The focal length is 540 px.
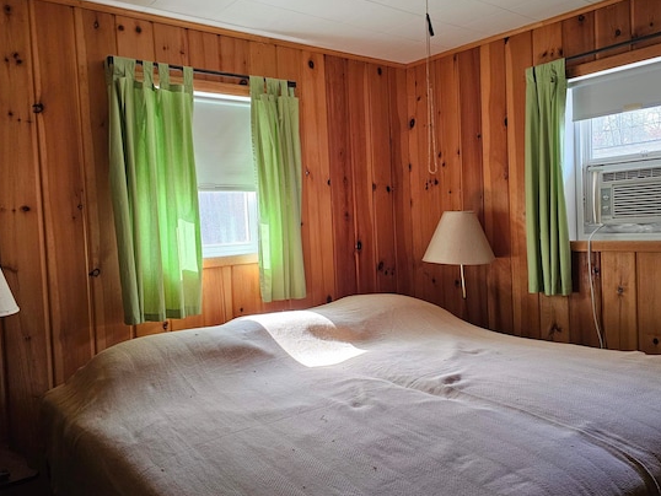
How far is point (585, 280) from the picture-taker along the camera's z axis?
112 inches

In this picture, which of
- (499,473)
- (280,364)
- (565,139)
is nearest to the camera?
(499,473)

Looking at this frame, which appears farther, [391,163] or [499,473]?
[391,163]

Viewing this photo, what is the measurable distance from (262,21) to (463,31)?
3.73 feet

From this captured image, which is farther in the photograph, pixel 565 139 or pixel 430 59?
pixel 430 59

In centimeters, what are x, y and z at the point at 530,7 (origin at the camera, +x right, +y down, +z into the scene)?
(102, -122, 270)

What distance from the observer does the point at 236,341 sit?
2.48 m

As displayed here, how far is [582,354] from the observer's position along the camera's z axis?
2.33m

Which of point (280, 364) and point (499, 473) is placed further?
point (280, 364)

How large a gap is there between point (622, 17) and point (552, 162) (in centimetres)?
76

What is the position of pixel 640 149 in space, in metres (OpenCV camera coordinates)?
(1.62, -0.52, 2.75)

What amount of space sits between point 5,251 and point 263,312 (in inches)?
51.2

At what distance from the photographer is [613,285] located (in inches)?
108

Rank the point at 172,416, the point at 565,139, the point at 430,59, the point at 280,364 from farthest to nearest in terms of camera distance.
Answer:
the point at 430,59 > the point at 565,139 > the point at 280,364 > the point at 172,416

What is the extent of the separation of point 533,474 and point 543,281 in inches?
70.7

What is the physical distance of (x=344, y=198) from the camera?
137 inches

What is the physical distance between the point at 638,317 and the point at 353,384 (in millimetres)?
1575

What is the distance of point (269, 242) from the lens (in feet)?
9.85

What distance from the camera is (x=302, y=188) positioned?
10.7 ft

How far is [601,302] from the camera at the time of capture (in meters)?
2.79

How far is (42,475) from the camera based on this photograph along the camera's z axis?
2.17 metres

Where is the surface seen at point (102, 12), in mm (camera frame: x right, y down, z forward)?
(-1076, -1114, 2597)

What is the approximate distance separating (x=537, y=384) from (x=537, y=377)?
0.30 ft
